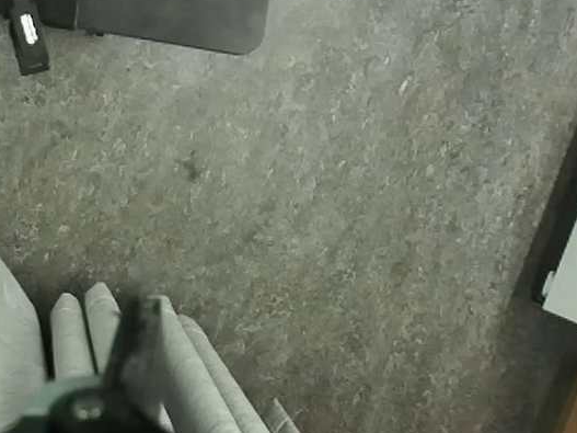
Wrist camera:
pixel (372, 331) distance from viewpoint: 178.1cm.
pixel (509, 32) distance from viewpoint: 174.4cm.
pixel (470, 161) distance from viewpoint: 177.9cm.
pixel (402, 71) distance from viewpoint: 168.0cm.
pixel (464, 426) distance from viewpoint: 190.7cm.
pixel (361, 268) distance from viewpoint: 174.3cm.
